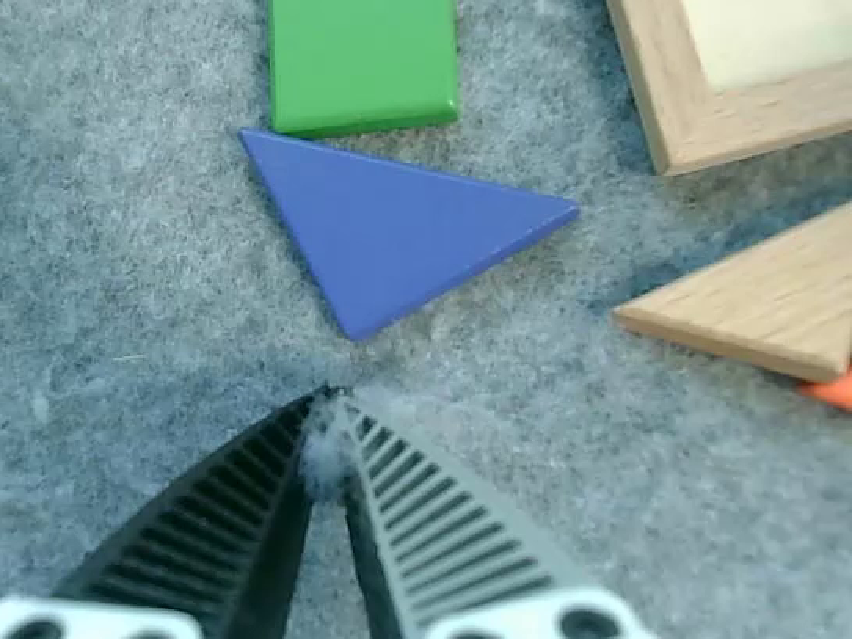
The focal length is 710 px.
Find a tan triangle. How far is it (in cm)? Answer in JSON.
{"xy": [774, 303], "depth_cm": 11.1}
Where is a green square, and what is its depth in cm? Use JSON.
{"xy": [364, 32], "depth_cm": 13.0}
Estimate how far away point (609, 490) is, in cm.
12.4
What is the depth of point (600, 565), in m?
0.12
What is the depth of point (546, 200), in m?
0.12
